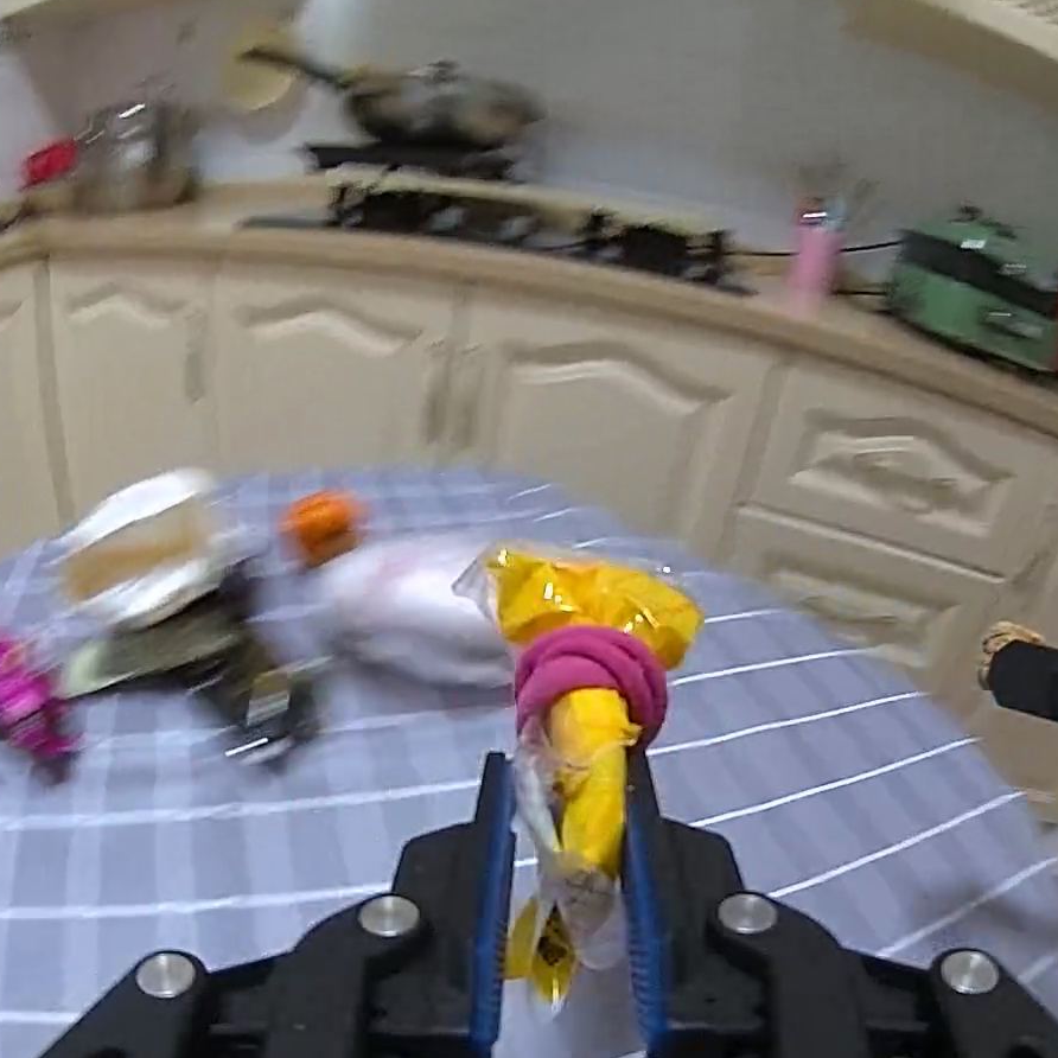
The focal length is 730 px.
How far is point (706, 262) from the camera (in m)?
1.06
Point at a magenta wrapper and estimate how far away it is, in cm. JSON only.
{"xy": [8, 689], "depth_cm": 21.5}
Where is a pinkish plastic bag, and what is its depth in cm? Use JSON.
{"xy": [412, 612], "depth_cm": 28.4}
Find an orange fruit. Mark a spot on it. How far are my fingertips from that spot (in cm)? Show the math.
Where the fingertips would meet: pixel (556, 781), depth: about 13.1 cm
Orange fruit: pixel (319, 523), depth: about 34.1 cm
Ahead = object depth - fingertip depth = 34.1 - 13.1 = 21.0 cm
Right of the fingertips: about -11.6 cm
Down from the fingertips: about -6.8 cm
Straight-line distance = sqrt(ahead^2 + right^2 + down^2) = sqrt(21.0^2 + (-11.6)^2 + (-6.8)^2) = 24.9 cm
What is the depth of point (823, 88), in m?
1.06
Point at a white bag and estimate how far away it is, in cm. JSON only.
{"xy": [139, 559], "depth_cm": 25.3}
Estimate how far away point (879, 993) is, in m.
0.07
